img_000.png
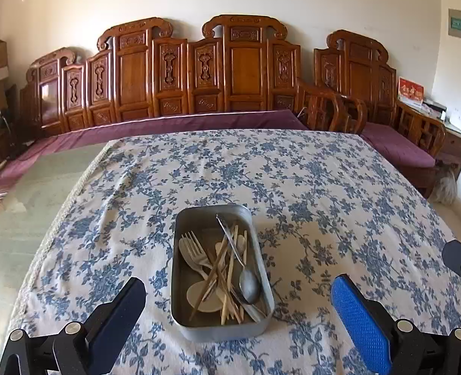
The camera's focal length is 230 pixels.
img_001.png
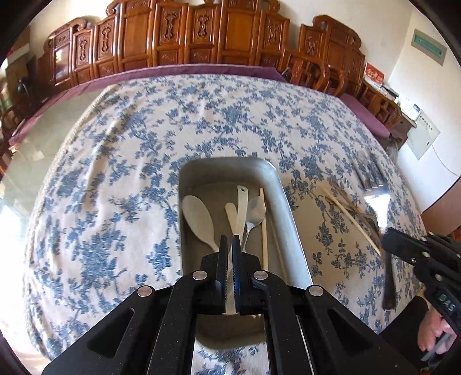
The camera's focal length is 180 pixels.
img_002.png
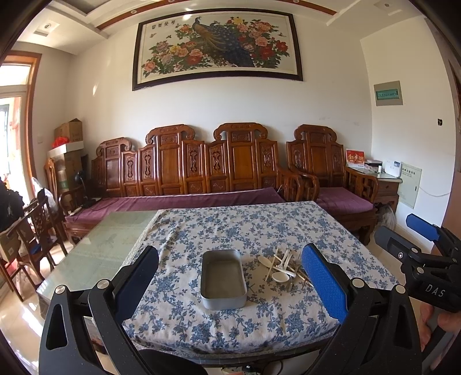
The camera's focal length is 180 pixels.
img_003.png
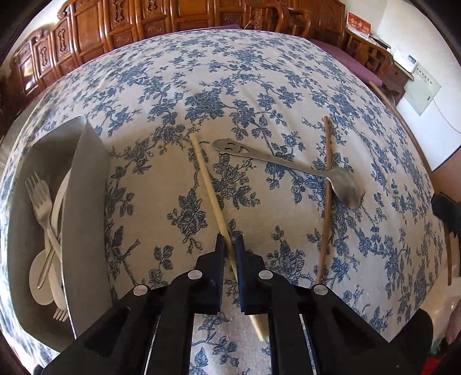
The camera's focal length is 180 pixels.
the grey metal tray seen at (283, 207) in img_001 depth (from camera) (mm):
204
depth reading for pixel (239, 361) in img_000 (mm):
226
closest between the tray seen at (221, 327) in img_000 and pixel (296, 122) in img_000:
tray seen at (221, 327) in img_000
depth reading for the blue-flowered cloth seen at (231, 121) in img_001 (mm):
360
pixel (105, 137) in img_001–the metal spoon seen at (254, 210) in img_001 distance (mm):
329
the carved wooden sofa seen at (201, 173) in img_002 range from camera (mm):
1669
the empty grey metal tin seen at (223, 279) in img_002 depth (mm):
515
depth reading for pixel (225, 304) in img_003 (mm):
112
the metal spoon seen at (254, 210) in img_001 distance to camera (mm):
238
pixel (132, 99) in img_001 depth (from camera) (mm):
389
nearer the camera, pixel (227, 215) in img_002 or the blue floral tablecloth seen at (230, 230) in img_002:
blue floral tablecloth seen at (230, 230) in img_002
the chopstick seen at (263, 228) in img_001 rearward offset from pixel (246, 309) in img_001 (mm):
163
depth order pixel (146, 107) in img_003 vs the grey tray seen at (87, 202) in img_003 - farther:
pixel (146, 107) in img_003
